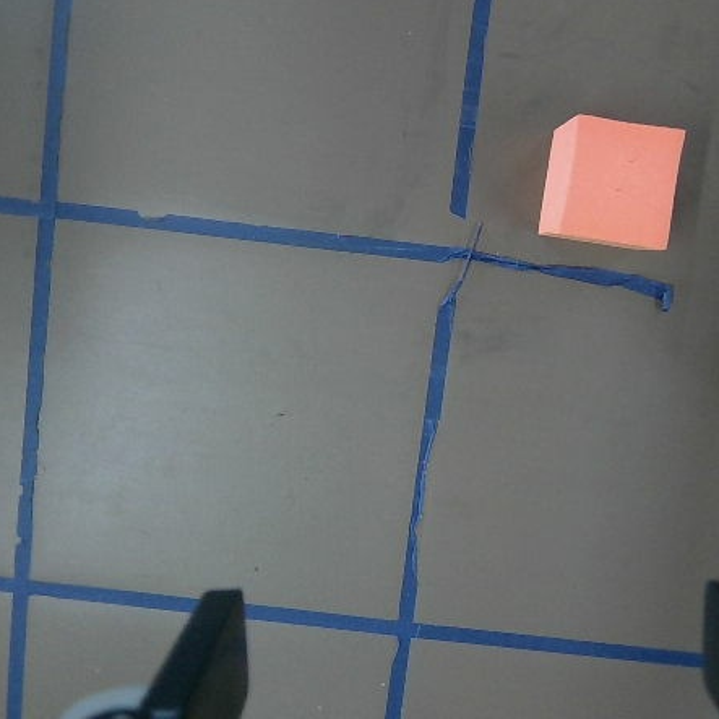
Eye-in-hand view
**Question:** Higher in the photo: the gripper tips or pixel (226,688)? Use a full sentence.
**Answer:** The gripper tips are higher in the photo.

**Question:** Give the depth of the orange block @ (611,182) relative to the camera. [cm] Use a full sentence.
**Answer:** From where the picture was taken, the orange block @ (611,182) is about 39 centimetres away.

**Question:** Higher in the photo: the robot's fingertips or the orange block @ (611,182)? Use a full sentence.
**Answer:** The orange block @ (611,182) is higher in the photo.

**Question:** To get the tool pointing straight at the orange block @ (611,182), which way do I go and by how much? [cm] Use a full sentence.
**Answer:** Along its own axes, the gripper should go toward the orange block @ (611,182) by 9 centimetres to the right and 11 centimetres up.

